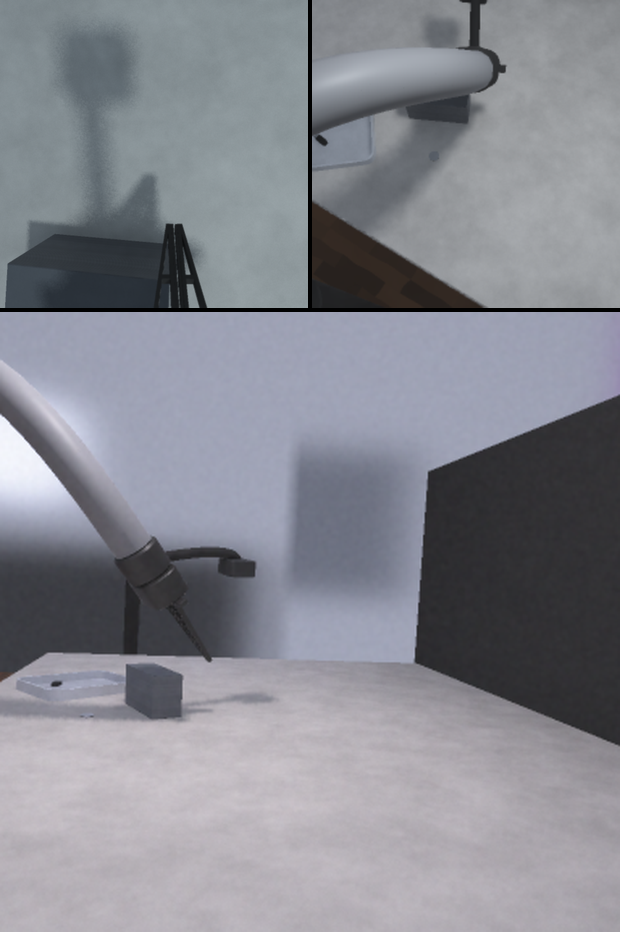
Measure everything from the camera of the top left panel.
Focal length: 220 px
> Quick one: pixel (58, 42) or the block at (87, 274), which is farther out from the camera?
pixel (58, 42)
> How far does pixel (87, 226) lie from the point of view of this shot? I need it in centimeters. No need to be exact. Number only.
20
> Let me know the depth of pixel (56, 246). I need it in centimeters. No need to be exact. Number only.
17
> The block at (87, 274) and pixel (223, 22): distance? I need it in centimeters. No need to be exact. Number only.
22
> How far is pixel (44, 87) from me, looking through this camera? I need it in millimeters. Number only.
207
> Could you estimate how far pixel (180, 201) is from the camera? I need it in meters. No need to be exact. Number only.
0.19
